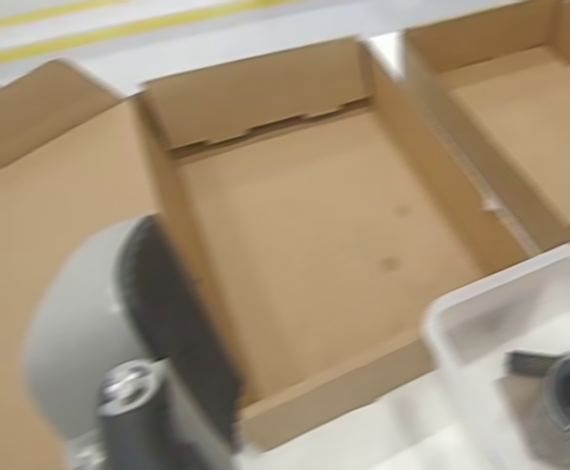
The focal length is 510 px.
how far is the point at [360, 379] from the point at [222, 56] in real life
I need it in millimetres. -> Somewhere around 1982 mm.
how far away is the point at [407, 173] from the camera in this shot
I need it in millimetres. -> 471 mm from the camera.
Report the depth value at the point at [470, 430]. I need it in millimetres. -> Depth: 319 mm.
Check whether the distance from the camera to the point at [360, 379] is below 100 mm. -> No
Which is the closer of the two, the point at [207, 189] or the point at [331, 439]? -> I'd say the point at [331, 439].
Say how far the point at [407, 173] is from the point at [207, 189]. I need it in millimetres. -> I'd say 184 mm.
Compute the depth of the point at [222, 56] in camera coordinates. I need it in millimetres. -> Around 2109 mm.
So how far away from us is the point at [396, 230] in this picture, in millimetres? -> Depth: 433 mm.
